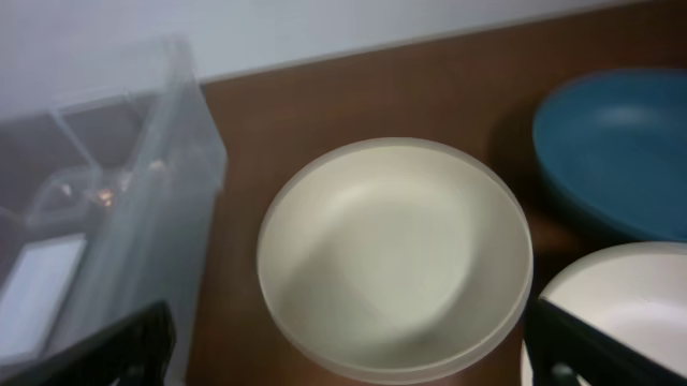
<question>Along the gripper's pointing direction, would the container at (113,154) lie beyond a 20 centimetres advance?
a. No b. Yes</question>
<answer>b.</answer>
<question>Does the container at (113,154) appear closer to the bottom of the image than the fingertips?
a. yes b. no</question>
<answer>b.</answer>
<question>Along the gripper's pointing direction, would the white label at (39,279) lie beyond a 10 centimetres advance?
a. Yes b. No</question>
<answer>a.</answer>
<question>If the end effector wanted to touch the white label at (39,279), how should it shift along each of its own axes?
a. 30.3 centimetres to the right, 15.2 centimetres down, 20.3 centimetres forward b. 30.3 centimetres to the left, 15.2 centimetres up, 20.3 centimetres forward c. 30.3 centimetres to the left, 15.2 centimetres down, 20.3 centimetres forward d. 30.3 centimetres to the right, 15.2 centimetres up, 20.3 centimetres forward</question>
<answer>c.</answer>
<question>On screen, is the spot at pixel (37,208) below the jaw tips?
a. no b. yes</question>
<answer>a.</answer>
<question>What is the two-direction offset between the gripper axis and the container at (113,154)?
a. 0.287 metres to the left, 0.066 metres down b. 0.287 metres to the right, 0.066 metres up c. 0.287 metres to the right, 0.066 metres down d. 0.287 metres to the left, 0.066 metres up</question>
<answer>a.</answer>
